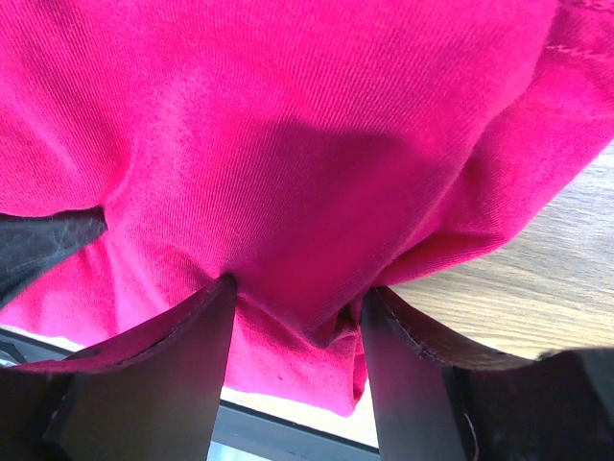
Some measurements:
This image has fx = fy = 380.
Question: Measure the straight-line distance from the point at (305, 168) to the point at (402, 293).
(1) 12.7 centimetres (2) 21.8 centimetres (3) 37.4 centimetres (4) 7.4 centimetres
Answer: 4

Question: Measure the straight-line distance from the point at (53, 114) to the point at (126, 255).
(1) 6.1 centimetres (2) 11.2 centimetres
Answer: 1

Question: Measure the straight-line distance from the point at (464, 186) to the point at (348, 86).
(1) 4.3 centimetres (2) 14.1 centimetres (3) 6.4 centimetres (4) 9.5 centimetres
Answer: 1

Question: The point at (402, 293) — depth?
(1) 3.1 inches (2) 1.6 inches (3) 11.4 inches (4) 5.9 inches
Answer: 4

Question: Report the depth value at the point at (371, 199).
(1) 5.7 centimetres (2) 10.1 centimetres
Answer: 2

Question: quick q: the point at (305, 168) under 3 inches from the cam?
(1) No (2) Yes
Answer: 1

